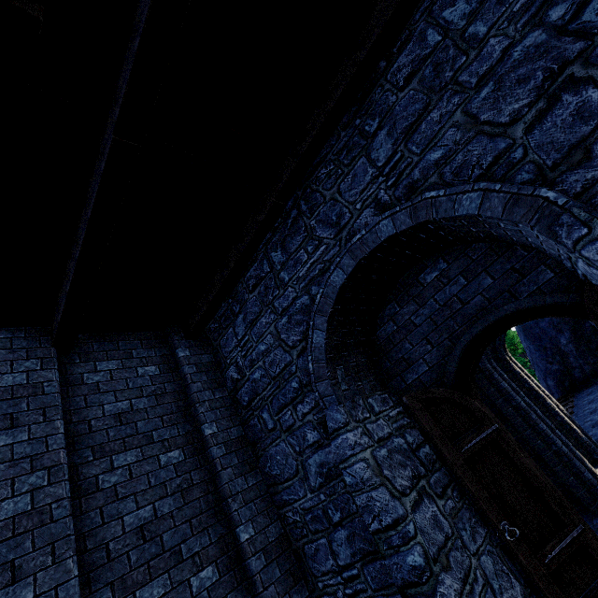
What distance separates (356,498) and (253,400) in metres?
2.25

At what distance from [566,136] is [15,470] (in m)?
6.25

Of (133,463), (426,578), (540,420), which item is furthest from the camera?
(540,420)

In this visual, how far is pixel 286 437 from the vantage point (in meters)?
4.49

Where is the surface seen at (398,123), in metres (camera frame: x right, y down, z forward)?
(1.17, -2.07, 3.53)

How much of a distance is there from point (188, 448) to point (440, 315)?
430 cm

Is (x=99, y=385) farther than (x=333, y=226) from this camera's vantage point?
Yes

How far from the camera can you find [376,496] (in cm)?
324

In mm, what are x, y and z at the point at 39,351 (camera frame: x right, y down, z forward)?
(-3625, 738, 4180)

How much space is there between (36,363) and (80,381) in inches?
23.6

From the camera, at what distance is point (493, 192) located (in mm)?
2758

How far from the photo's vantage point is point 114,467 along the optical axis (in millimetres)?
3924

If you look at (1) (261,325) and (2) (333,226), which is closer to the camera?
(2) (333,226)

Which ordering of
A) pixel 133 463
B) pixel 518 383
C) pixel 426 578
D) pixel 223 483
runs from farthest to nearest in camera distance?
1. pixel 518 383
2. pixel 223 483
3. pixel 133 463
4. pixel 426 578

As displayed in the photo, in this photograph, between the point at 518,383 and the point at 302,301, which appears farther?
the point at 518,383

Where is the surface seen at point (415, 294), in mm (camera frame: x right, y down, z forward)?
(1780, -64, 4574)

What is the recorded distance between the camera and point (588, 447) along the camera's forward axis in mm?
6172

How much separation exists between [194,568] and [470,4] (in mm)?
7065

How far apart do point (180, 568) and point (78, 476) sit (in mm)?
1679

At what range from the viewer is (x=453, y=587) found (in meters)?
2.91

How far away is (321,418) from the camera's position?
160 inches

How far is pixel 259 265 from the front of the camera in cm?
513

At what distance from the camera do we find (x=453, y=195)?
2.99 metres
